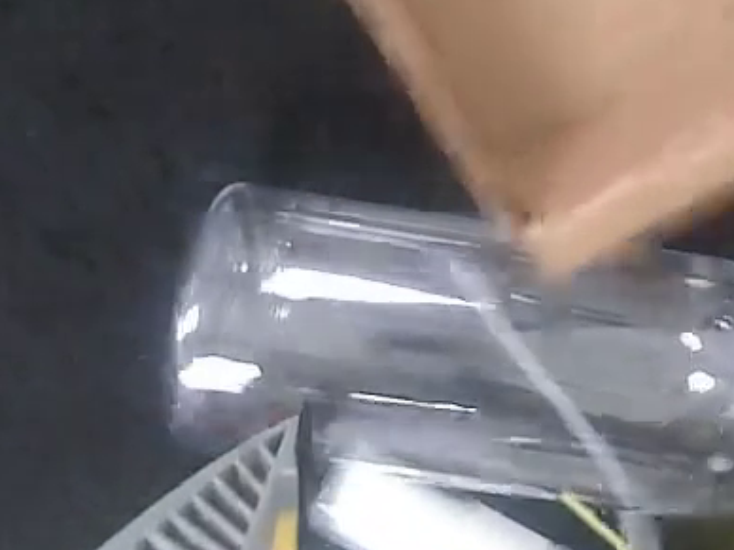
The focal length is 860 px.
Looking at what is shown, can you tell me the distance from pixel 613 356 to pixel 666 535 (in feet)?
0.16

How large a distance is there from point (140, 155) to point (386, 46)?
4.8 cm

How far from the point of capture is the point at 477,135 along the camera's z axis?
0.503 feet

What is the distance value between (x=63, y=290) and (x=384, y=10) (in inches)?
3.09

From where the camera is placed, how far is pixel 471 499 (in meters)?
0.16

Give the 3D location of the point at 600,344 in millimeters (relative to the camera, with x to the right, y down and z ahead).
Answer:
(38, 11, 138)

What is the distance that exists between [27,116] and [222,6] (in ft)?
0.13

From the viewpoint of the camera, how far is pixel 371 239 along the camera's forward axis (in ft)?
0.46

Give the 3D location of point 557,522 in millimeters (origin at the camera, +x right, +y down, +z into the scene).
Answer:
(37, 49, 165)

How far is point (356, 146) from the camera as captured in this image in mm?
154

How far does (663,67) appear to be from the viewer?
0.484ft

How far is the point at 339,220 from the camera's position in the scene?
0.14 meters

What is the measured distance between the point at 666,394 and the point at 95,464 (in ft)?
0.36

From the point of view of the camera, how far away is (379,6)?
150 mm

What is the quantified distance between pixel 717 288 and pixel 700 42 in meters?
0.04

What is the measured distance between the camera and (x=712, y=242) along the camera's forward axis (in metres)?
0.15

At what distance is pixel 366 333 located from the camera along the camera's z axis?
0.460 ft

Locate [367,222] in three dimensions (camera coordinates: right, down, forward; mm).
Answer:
(0, -9, 142)
